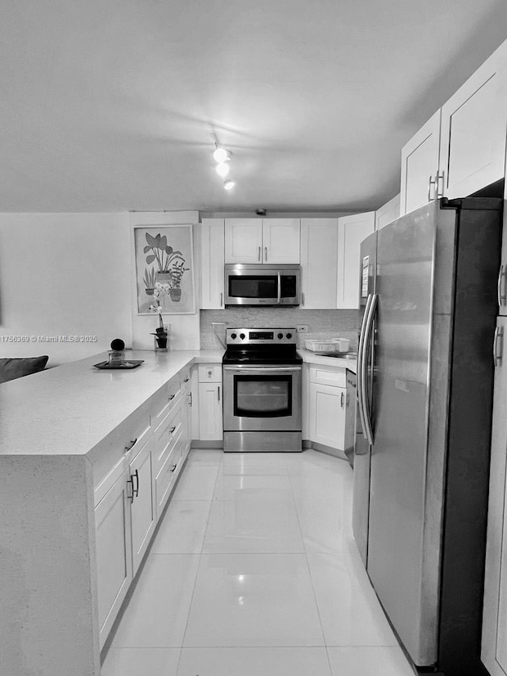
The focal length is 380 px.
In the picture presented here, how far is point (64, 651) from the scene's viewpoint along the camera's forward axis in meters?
1.21

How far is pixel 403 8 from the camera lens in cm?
125

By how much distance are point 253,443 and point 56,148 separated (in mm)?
2825

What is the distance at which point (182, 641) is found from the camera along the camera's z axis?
60.9 inches

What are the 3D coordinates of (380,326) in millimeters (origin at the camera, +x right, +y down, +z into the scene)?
(574, -53, 1710)

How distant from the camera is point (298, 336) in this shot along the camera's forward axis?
4.19m

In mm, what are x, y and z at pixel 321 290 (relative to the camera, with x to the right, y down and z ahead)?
(706, -486, 3917)

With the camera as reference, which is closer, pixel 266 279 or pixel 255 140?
pixel 255 140

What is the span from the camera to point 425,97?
5.84ft

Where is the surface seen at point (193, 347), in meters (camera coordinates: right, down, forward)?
(-0.64, 0.10, 4.05)

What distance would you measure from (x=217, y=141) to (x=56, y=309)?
278 centimetres

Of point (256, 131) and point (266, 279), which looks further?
point (266, 279)

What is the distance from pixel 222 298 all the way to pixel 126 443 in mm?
2404

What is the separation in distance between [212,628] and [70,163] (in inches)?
113

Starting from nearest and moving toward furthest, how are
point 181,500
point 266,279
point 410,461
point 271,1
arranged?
point 271,1 < point 410,461 < point 181,500 < point 266,279

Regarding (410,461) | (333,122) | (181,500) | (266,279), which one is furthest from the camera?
(266,279)

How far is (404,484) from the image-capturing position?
150 cm

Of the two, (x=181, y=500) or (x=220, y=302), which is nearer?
(x=181, y=500)

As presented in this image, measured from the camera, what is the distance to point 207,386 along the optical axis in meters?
3.63

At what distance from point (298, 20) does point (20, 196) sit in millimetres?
3069

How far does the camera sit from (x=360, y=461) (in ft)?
6.77

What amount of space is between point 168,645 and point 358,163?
2.92m

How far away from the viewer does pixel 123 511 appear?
1646 mm
